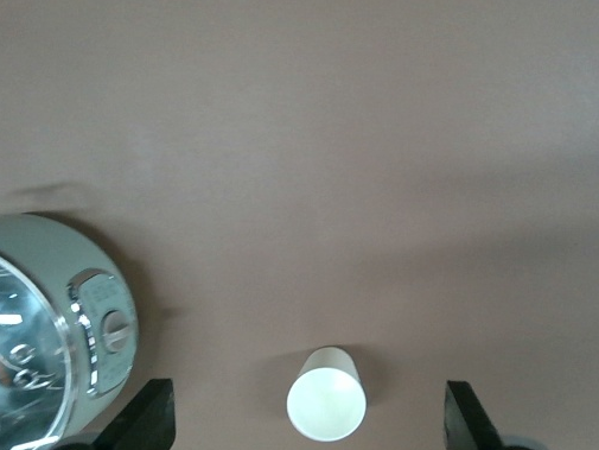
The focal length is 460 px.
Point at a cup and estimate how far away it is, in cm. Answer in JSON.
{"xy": [326, 393], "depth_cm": 44.7}
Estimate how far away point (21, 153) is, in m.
0.507
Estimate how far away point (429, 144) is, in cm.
49.8
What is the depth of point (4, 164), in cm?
50.9
